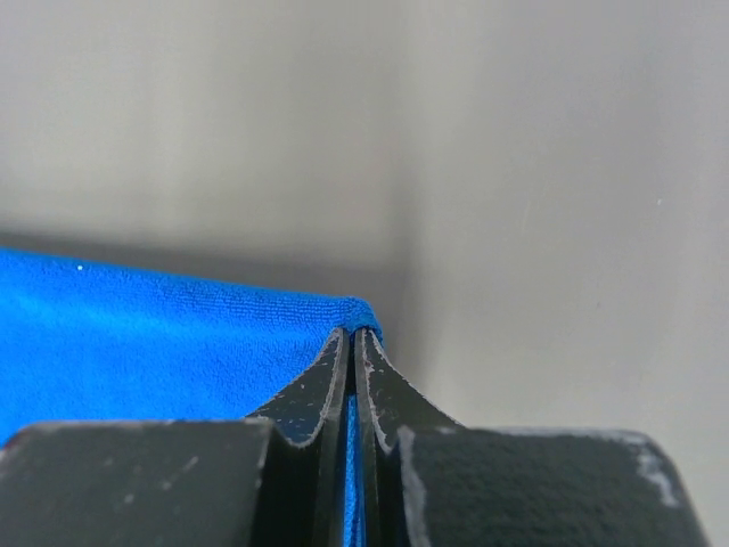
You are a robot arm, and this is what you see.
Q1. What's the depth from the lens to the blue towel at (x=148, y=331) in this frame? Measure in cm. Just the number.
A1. 16.7

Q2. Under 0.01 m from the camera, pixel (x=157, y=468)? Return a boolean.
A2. false

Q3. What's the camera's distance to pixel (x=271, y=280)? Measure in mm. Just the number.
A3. 186

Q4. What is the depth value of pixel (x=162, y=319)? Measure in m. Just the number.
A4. 0.164

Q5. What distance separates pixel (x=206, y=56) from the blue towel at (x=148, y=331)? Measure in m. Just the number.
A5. 0.112

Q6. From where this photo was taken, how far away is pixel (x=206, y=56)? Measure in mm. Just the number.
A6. 179

